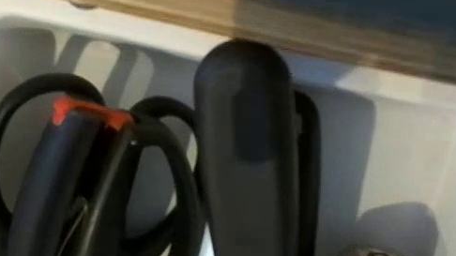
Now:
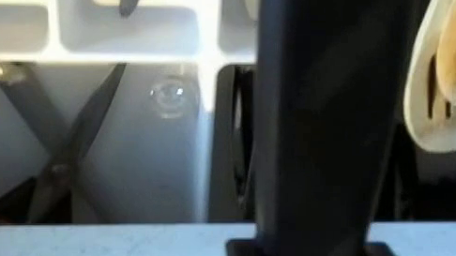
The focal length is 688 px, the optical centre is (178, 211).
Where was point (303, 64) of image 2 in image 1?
moved
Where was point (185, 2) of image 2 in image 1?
out of view
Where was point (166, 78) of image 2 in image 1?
out of view
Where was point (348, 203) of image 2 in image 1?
moved
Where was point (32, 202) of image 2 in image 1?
out of view
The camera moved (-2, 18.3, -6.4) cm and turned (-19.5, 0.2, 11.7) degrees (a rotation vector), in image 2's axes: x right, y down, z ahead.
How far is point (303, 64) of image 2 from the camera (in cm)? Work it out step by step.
In image 1: it moved, so can't triangulate
Estimated depth ≈ 13.7 cm
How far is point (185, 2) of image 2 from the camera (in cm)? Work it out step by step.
In image 1: out of view, so can't triangulate
Estimated depth ≈ 41.5 cm
